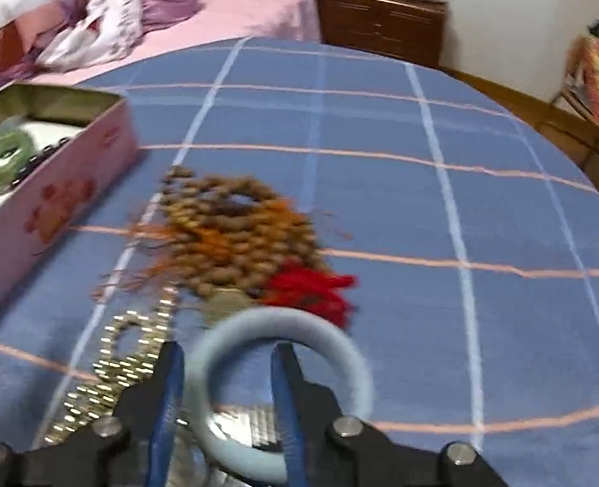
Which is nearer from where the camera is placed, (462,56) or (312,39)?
(312,39)

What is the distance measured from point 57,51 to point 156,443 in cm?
100.6

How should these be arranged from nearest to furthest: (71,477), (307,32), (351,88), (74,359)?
1. (71,477)
2. (74,359)
3. (351,88)
4. (307,32)

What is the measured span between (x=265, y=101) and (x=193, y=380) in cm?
24.1

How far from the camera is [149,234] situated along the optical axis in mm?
204

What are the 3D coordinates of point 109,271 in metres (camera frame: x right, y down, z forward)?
(-0.100, 0.015, 0.185)

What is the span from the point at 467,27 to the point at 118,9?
5.183ft

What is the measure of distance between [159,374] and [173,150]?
0.204m

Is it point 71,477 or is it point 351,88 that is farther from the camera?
point 351,88

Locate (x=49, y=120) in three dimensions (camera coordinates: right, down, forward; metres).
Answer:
(-0.213, -0.112, 0.273)

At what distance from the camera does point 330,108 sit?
0.299 m

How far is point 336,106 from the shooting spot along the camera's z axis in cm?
30.0

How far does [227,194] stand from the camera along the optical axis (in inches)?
7.66

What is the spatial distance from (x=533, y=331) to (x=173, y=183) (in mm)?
212

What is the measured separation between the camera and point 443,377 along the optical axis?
155 mm

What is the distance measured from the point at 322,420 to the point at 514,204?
8.52 inches

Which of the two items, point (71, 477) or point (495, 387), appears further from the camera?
point (495, 387)

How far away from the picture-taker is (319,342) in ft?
0.508

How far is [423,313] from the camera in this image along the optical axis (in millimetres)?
178

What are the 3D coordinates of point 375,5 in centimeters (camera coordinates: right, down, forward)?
(34.8, -93.8, 130.9)

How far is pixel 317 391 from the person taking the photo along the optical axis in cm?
9.4

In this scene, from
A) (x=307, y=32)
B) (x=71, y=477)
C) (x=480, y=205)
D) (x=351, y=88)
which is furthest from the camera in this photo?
(x=307, y=32)

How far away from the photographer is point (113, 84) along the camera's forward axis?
0.324 metres
